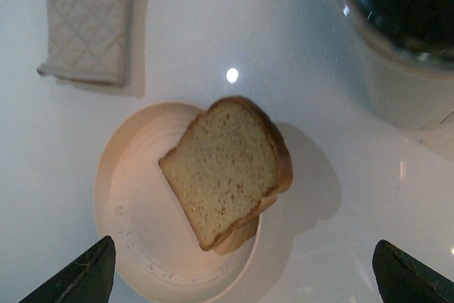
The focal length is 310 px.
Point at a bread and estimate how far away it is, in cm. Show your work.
Location: (226, 168)
Edges: (191, 121), (259, 216)
Apparent size = √((259 - 191)² + (216 - 121)²) = 117 px
True size ≈ 11.2 cm
Distance = focal length × true size / apparent size = 310 × 11.2 / 117 = 29.7 cm
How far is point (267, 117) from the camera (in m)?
0.263
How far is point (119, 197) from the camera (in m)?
0.399
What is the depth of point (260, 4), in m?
0.330
